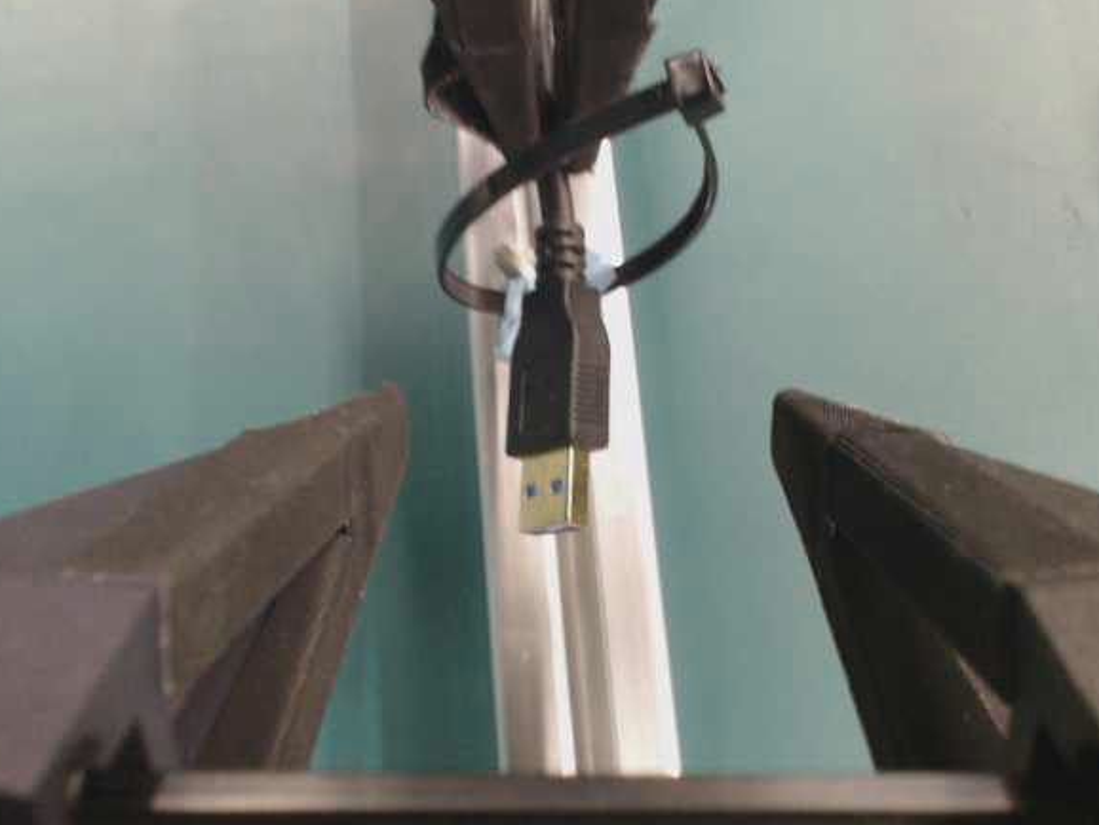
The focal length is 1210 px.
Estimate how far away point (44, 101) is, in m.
0.264
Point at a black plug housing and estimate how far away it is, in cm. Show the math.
Position in the image: (561, 354)
Opposite edges: (512, 366), (609, 369)
Size in pixels = √((609 − 512)² + (369 − 366)²) = 97 px
Real size ≈ 1.5 cm
Distance from the camera = focal length × real size / size in pixels = 1210 × 1.5 / 97 = 18.7 cm
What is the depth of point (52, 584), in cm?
7.8
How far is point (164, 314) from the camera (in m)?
0.250
